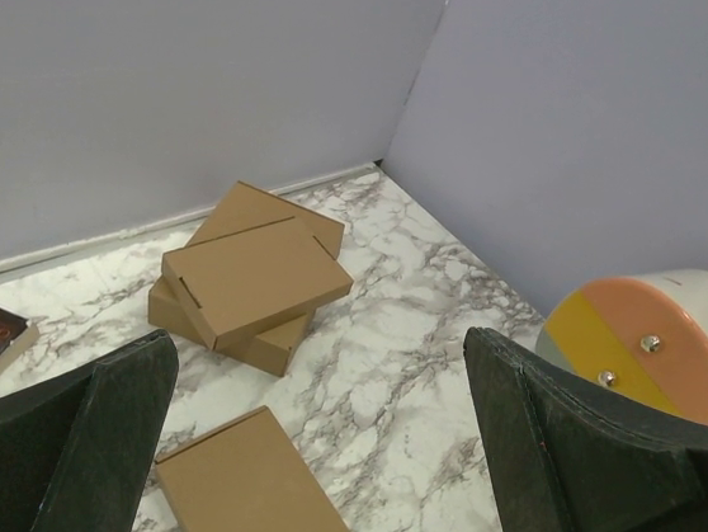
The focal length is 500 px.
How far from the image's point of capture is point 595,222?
2.641ft

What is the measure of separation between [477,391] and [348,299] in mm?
617

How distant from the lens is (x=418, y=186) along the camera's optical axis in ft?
3.407

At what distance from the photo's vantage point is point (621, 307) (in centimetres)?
60.1

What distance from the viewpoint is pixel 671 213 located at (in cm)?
72.6

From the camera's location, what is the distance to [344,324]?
2.359 ft

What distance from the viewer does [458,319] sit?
2.622 feet

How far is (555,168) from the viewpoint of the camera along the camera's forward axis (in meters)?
0.825

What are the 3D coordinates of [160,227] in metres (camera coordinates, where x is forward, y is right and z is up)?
(0.737, -0.289, 0.057)

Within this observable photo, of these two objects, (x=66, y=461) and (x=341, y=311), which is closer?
(x=66, y=461)

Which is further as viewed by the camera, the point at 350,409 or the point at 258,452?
the point at 350,409

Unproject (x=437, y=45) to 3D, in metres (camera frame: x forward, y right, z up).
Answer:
(0.904, 0.150, 0.398)

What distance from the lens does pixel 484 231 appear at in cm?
95.6

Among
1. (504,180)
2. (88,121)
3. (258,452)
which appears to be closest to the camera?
(258,452)

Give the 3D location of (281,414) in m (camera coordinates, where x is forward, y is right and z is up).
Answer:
(0.591, -0.088, -0.178)

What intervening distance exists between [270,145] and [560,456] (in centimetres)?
77.8

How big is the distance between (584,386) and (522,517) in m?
0.034

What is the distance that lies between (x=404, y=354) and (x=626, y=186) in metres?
0.423

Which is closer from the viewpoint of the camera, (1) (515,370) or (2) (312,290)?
(1) (515,370)

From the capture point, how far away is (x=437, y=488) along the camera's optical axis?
58.8 cm

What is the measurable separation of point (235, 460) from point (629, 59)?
733 millimetres

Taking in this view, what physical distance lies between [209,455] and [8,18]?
1.504 feet

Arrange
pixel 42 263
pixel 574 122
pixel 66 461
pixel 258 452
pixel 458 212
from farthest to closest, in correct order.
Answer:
1. pixel 458 212
2. pixel 574 122
3. pixel 42 263
4. pixel 258 452
5. pixel 66 461
